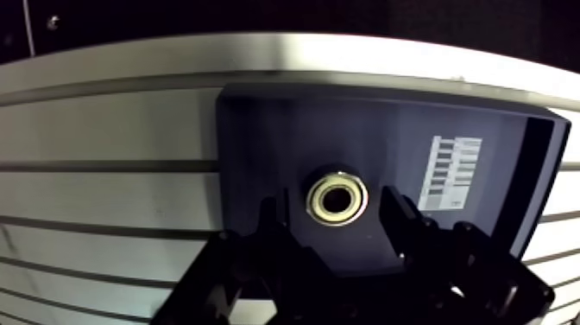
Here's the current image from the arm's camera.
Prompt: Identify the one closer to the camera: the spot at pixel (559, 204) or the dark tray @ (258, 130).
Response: the dark tray @ (258, 130)

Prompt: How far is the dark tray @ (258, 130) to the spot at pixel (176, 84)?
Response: approximately 5.2cm

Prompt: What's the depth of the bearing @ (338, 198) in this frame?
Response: approximately 18.0cm

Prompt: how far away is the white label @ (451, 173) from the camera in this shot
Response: approximately 18.3cm

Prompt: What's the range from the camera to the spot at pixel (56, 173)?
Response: approximately 18.9cm

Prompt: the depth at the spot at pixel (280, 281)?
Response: approximately 11.0cm

